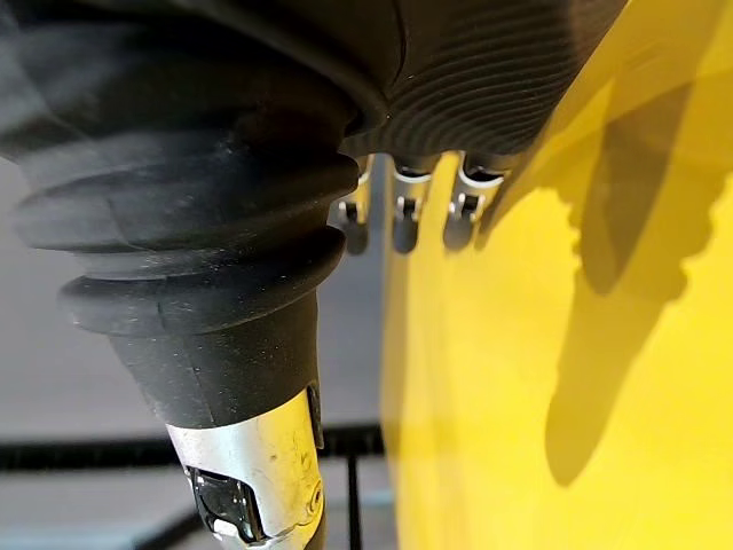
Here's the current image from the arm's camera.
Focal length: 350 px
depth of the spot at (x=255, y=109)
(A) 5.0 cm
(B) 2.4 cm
A
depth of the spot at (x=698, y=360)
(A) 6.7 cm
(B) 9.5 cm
B
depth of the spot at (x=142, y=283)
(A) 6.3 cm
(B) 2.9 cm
A
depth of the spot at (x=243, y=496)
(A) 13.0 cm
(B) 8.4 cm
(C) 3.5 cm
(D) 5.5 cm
B
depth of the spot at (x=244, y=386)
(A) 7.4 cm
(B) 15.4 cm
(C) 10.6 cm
A
